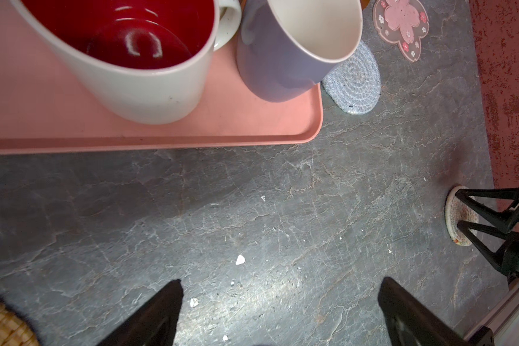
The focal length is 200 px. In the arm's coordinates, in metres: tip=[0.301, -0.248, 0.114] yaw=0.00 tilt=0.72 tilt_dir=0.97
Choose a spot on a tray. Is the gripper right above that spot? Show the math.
Tray: pixel (214, 131)
Where the gripper would land: (228, 246)
Offset right in the picture ≈ -0.017 m
Offset up in the picture ≈ 0.100 m
Picture right, in the arm's axes = (cos(yaw), sin(yaw)) = (cos(0.00), sin(0.00)) = (1.000, 0.000)
Picture up, in the arm's axes = (-sin(yaw), cos(yaw)) = (0.000, 1.000)
Move = offset right × picture right + offset up × picture up = -0.017 × (1.000, 0.000) + 0.100 × (0.000, 1.000) = (-0.017, 0.100) m
Target = tip + move = (0.301, -0.248) + (-0.017, 0.100) = (0.284, -0.148) m
Length of the move = √((-0.017)² + 0.100²) = 0.101 m
Lined up (within 0.02 m)? 0.101 ≥ 0.02, so no
